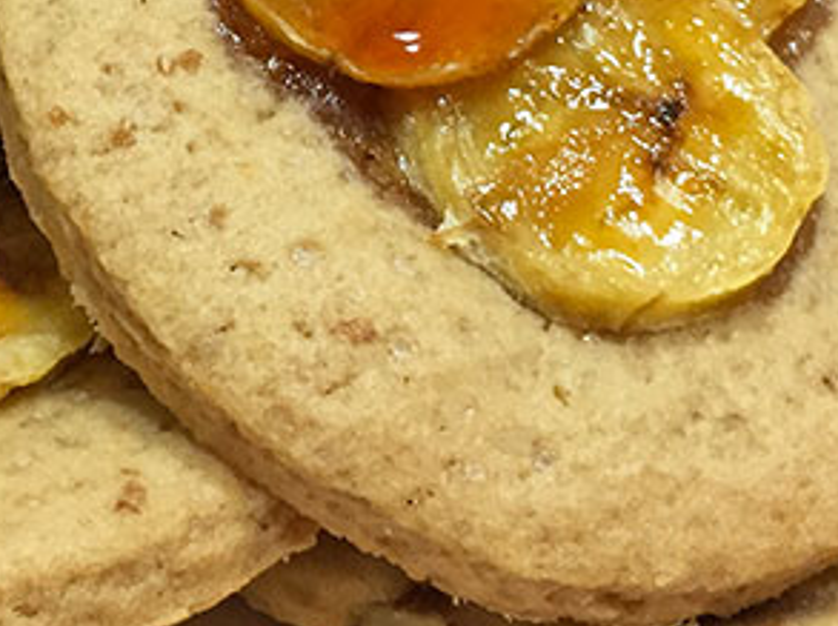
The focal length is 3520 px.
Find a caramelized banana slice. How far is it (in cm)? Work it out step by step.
Location: (624, 161)
Opposite edges: (419, 190), (819, 138)
Apparent span = sqrt((819 - 419)^2 + (190 - 138)^2) = 403 px
Actual span: about 2.9 cm
Distance from the camera = focal length * actual span / apparent span = 3520 * 2.9 / 403 = 25.3 cm
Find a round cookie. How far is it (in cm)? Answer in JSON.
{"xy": [373, 281], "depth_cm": 24.5}
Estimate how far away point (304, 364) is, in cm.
24.0
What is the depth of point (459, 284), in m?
0.246
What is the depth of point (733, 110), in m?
0.253
